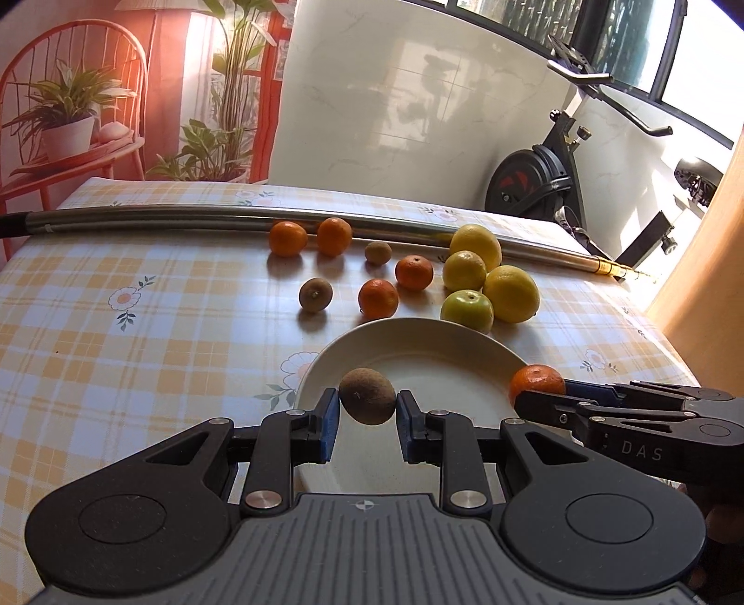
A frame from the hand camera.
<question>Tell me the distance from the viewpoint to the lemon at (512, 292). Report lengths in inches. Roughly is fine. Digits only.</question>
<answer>12</answer>
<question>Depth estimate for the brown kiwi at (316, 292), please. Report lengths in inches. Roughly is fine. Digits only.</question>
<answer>11</answer>
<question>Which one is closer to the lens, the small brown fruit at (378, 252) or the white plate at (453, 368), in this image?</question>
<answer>white plate</answer>
